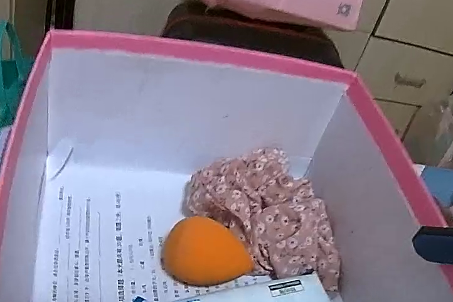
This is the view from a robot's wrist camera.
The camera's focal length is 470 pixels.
If the pink box seen at (183,49) were picked up and set down at the floral cloth seen at (269,210), it would have traveled across the image to the right.
the on-screen vertical direction for getting the pink box seen at (183,49) to the floral cloth seen at (269,210) is down
The way the pink box seen at (183,49) must go, vertically in the frame, to land at the orange sponge is down.
